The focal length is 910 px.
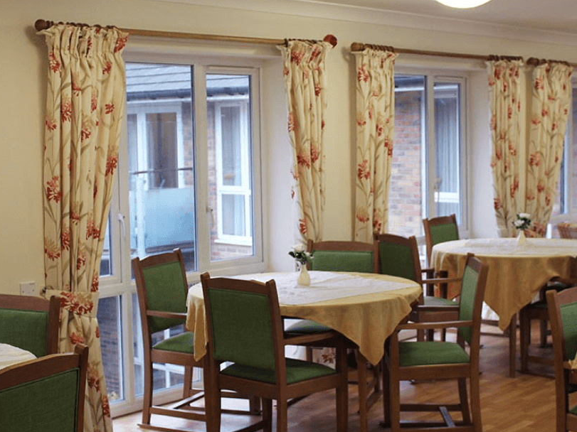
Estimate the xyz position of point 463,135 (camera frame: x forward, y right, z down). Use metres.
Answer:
(8.19, 1.58, -0.73)

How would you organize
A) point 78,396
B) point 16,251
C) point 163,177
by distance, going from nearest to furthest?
point 78,396
point 16,251
point 163,177

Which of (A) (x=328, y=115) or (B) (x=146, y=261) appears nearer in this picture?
(B) (x=146, y=261)

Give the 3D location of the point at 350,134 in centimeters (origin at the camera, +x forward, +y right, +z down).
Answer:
(664, 45, -60)

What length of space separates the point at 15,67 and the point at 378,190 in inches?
112

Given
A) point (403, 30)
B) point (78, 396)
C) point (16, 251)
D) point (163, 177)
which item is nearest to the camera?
point (78, 396)

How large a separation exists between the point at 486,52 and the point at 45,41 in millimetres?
4255

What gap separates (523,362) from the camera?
6389 millimetres

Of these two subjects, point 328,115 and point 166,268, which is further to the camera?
point 328,115

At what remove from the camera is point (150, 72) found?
5726 mm

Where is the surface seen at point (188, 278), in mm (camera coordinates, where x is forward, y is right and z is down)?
(5970, -656, 412)

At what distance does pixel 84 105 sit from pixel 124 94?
0.28m

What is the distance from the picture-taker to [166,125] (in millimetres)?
5837

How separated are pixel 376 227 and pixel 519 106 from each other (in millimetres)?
2228

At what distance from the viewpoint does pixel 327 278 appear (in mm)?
5330

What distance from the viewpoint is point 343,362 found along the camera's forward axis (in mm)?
4640

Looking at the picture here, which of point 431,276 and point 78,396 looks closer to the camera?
point 78,396

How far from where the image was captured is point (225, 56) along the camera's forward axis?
19.6ft

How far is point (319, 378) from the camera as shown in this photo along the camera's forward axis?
4521 mm

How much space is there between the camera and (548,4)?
6605mm

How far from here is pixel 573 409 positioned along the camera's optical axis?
12.9 ft

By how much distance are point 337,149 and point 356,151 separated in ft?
0.52

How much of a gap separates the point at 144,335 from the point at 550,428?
93.5 inches
